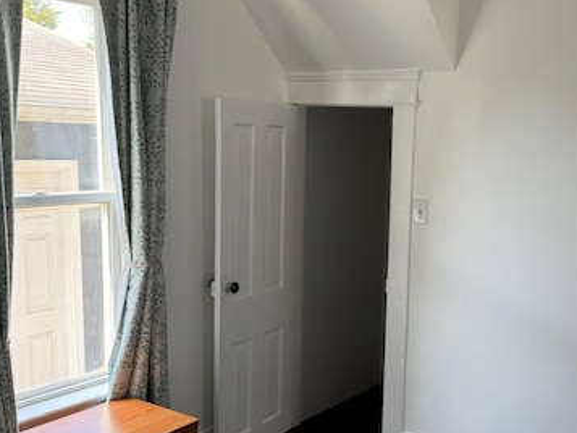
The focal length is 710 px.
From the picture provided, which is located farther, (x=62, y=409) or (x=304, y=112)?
(x=304, y=112)

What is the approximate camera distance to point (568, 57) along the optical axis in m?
2.92

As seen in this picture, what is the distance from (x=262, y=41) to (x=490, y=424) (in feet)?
7.18

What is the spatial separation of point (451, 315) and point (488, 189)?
63cm

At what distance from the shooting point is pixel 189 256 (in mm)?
3411

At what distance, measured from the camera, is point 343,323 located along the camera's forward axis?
450 centimetres

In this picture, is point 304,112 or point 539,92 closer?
point 539,92

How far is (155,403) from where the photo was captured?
3103mm

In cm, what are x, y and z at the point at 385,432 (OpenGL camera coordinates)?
(50, -112, -360)

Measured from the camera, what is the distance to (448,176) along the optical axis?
3324mm

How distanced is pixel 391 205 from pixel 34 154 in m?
1.64

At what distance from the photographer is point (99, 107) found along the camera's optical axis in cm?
303

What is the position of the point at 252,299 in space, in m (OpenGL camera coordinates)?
(-0.18, -0.43, -3.66)

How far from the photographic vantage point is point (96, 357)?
10.2 feet

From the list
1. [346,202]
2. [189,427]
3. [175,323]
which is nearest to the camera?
[189,427]

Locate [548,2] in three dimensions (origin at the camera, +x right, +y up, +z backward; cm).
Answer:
(108, 89, -296)

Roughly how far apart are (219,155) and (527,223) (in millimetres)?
1430

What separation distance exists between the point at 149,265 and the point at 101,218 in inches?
11.1

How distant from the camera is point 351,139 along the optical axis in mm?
4380

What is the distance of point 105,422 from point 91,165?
3.40ft

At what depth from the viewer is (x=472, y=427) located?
10.8 ft

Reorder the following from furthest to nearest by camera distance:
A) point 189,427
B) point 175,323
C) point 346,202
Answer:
point 346,202 > point 175,323 > point 189,427
